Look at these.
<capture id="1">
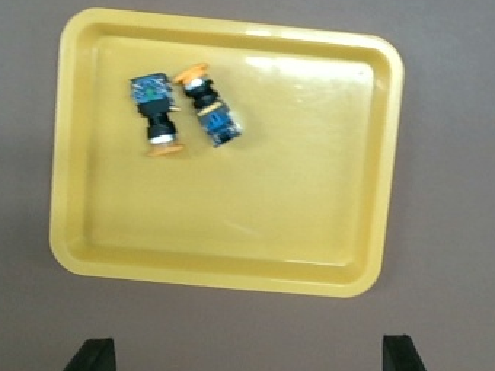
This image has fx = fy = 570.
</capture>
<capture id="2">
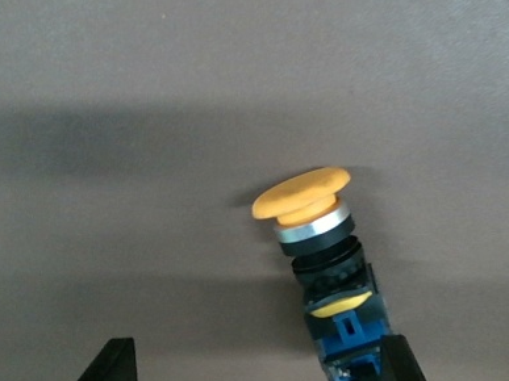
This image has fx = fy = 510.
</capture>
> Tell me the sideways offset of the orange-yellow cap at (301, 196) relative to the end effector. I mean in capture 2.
Right by 1.5 cm
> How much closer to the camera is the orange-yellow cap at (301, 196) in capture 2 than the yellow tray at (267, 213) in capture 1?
40.3 cm
